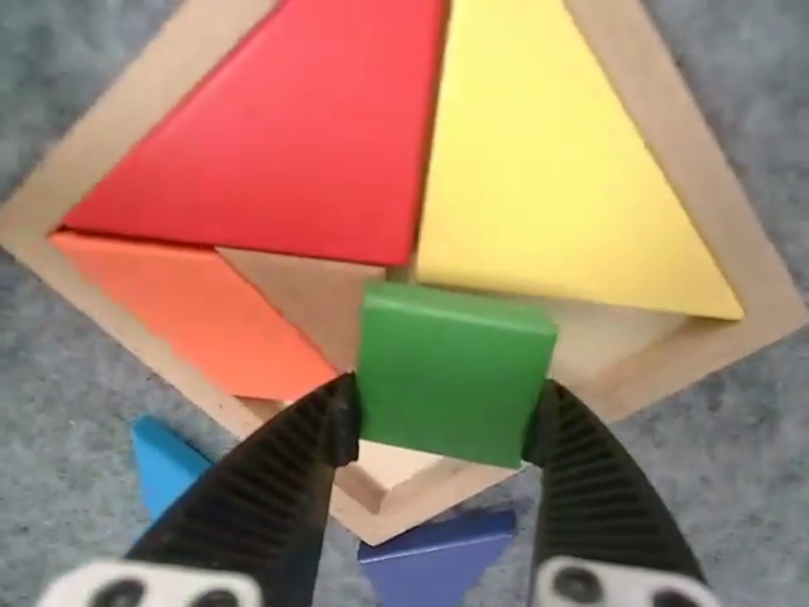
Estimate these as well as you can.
width of the green square at (455, 367)? Answer in a sentence. -> The real-world width of the green square at (455, 367) is close to 3.6cm.
Length of the straight line joining the wooden tray at (748, 271) and the green square at (455, 367)? Answer in a sentence. -> The segment joining the wooden tray at (748, 271) and the green square at (455, 367) has a length of 6.4cm.
Camera-to-green square at (455, 367) range? Answer in a sentence. -> The green square at (455, 367) lies at roughly 11.3cm from the camera.
